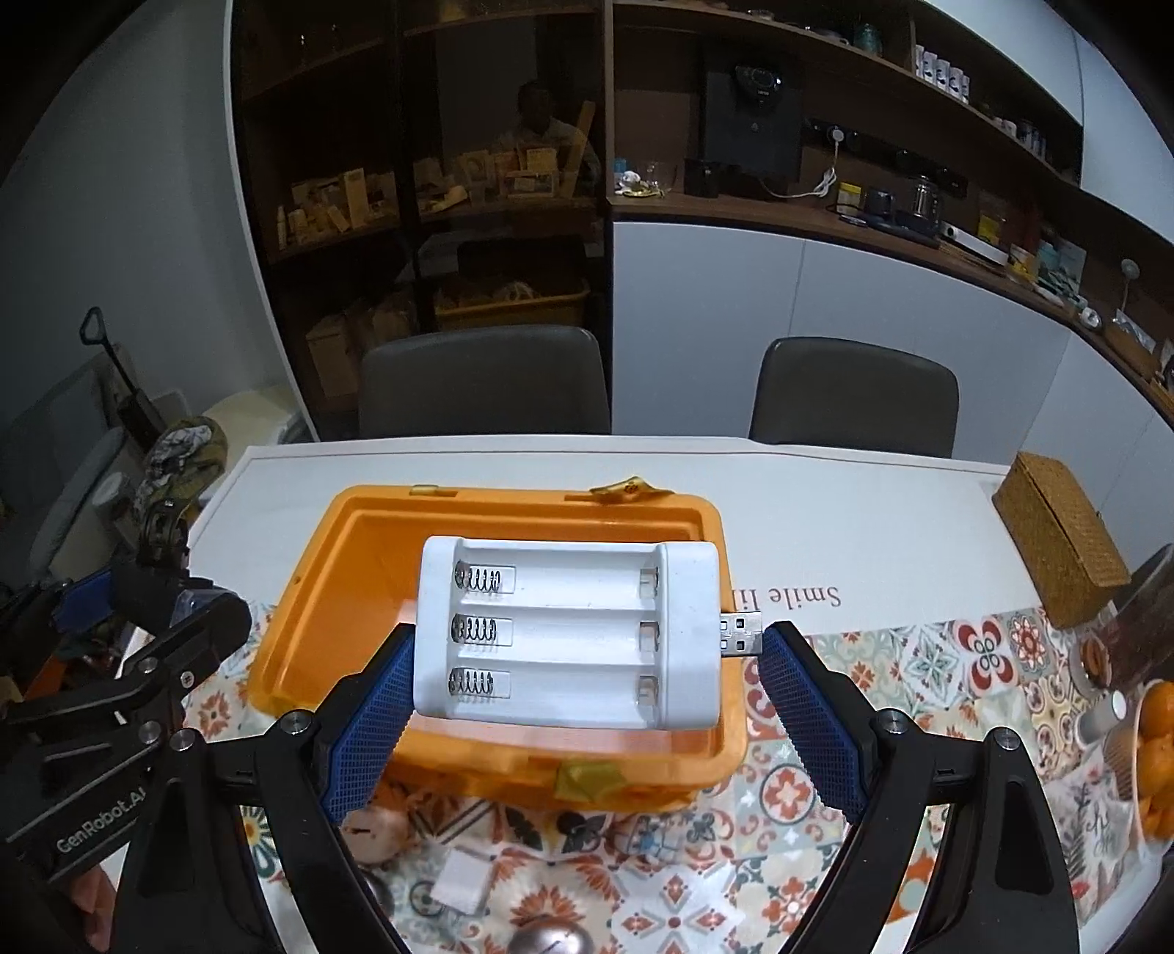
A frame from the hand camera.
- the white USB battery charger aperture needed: 0.047 m
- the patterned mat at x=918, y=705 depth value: 0.321 m
